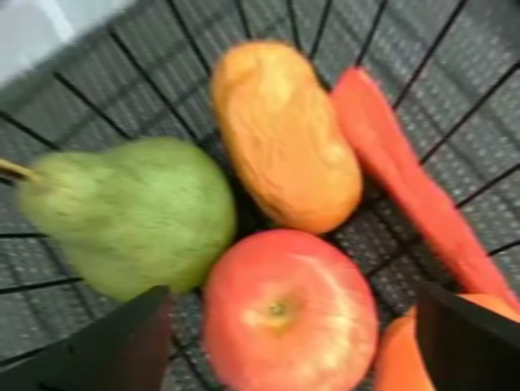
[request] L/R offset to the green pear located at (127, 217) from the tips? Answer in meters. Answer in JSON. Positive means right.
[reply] {"right_m": -0.060}
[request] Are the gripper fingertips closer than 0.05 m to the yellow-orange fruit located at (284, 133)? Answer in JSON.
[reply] {"estimate": false}
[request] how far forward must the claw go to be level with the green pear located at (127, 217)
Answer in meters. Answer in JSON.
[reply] {"estimate_m": 0.055}
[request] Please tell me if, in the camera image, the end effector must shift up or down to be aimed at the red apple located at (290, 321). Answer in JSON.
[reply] {"estimate": "down"}
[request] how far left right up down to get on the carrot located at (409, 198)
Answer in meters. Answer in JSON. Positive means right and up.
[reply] {"right_m": 0.056, "up_m": 0.003}
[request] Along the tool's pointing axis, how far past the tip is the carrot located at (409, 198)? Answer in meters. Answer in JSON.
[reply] {"estimate_m": 0.091}
